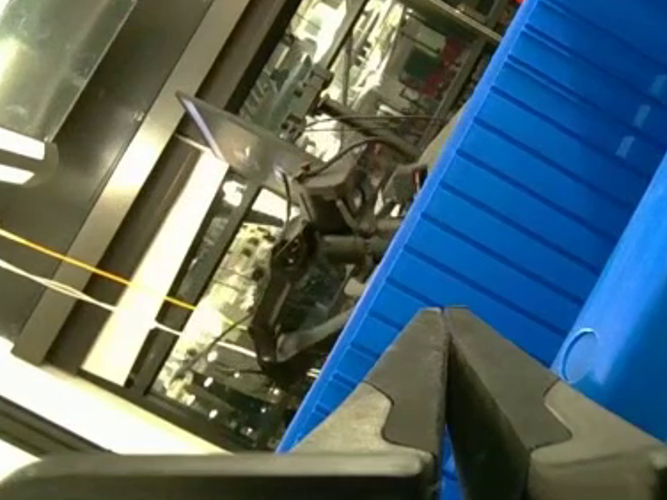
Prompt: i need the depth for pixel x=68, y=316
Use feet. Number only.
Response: 12.2

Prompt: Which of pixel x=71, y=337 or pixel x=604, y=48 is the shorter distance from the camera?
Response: pixel x=604, y=48

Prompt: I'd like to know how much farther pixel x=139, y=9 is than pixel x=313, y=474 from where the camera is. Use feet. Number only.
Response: 11.6

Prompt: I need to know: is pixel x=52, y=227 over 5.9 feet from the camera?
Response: Yes.

